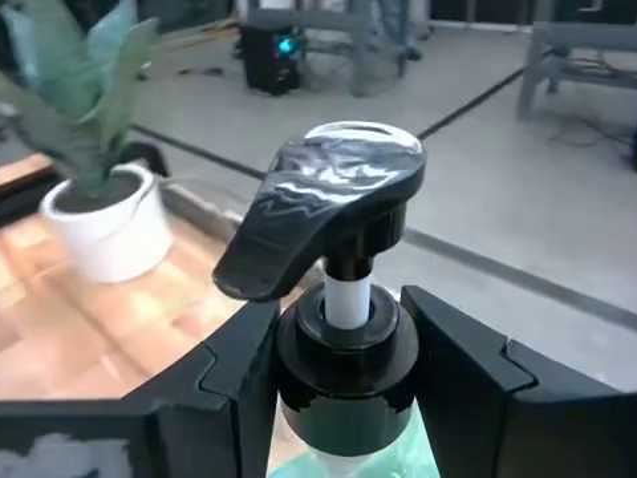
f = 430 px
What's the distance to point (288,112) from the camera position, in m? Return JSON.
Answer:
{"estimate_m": 3.08}
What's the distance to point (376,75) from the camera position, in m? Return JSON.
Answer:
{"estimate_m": 3.50}
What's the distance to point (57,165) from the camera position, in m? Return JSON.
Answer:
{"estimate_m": 0.35}
